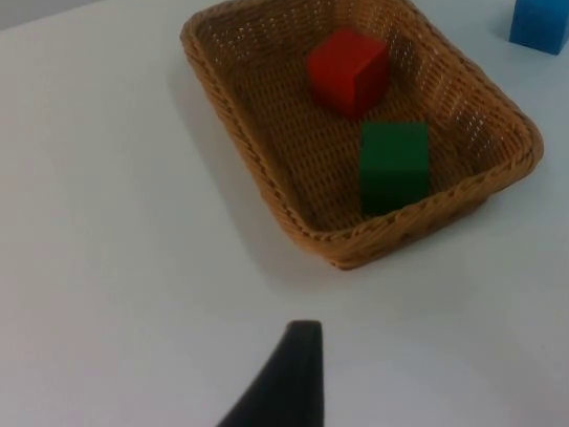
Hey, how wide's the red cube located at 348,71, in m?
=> The physical width of the red cube located at 348,71 comes out to 0.075 meters.
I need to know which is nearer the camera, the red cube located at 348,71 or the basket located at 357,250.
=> In this photo, of the red cube located at 348,71 and the basket located at 357,250, the one closer to the camera is the basket.
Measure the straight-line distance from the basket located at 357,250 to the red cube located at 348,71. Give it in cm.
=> distance from the basket located at 357,250 to the red cube located at 348,71 is roughly 16.9 centimeters
